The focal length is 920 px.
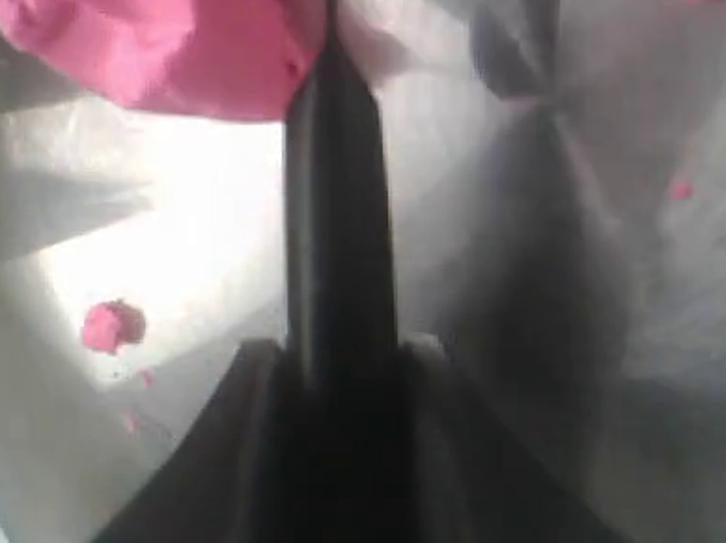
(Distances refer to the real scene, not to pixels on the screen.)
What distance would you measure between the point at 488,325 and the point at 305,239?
1.17 inches

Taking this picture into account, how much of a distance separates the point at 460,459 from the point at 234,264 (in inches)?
2.75

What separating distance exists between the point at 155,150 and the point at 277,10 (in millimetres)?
41

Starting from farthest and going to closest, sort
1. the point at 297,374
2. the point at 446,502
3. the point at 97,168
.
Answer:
the point at 97,168 → the point at 297,374 → the point at 446,502

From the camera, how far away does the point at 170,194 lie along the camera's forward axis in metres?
0.15

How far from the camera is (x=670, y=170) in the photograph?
0.362 feet

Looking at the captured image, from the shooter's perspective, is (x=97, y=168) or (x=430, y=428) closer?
(x=430, y=428)

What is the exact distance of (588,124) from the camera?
4.49 inches

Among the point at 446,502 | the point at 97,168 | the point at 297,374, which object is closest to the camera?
the point at 446,502

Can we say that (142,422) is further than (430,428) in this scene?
Yes

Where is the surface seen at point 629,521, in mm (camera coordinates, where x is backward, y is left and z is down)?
(-121, -33, 31)

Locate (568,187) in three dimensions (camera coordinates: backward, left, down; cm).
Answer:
(-11.7, -2.6, -1.1)

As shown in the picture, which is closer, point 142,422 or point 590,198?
point 590,198

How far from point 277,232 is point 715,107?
0.07m

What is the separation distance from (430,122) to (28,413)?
0.09m

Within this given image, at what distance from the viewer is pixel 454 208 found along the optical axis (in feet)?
0.41

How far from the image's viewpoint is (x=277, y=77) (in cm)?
12.0

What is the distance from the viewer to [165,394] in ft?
0.52

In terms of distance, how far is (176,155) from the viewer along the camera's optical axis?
14.8 cm

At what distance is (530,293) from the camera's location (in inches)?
4.80

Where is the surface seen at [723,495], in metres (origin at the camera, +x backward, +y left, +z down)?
(-0.114, -0.043, 0.026)

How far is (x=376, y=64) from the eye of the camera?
0.13 m

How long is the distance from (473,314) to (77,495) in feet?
0.27
